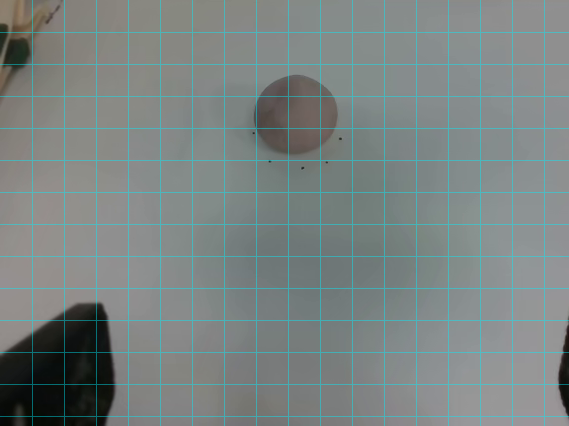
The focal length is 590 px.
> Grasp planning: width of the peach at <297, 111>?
69 millimeters
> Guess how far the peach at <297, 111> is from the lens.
475 millimeters
